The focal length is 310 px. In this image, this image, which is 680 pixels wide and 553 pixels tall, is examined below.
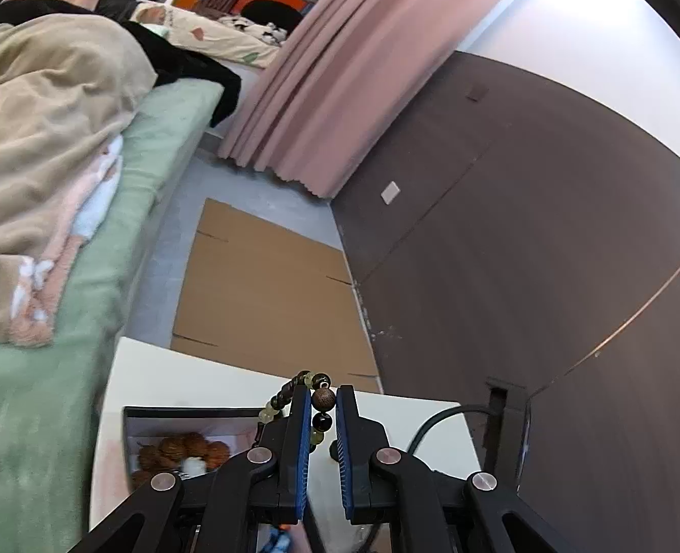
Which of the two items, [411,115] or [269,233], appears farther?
[411,115]

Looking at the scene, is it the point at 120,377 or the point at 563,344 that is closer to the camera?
the point at 120,377

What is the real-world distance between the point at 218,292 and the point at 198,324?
14.2 cm

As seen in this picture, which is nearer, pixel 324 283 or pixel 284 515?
pixel 284 515

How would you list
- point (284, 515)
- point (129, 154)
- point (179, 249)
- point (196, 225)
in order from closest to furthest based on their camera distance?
point (284, 515)
point (129, 154)
point (179, 249)
point (196, 225)

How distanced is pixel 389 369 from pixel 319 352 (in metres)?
0.254

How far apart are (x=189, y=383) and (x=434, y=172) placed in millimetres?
1172

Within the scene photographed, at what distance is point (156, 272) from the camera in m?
0.786

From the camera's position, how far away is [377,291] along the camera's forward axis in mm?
1207

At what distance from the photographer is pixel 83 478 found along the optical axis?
0.404 ft

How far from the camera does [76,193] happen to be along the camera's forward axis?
233 millimetres

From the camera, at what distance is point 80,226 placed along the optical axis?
22.9 cm

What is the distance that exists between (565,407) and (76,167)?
94.6 centimetres

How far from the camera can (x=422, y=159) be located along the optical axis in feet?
4.060

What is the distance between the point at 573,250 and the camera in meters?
0.627

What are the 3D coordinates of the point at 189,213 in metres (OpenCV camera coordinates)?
(-0.544, -0.242, 1.041)

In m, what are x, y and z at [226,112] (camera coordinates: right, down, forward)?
(-0.428, -0.657, 1.053)

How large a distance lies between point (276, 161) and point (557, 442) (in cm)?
159.7

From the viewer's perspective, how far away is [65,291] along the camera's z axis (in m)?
0.193

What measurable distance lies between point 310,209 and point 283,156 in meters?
0.318

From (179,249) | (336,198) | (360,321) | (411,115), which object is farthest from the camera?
(336,198)

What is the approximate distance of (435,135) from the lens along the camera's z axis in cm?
120.5

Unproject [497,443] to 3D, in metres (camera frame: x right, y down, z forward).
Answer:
(0.097, 0.096, 0.151)
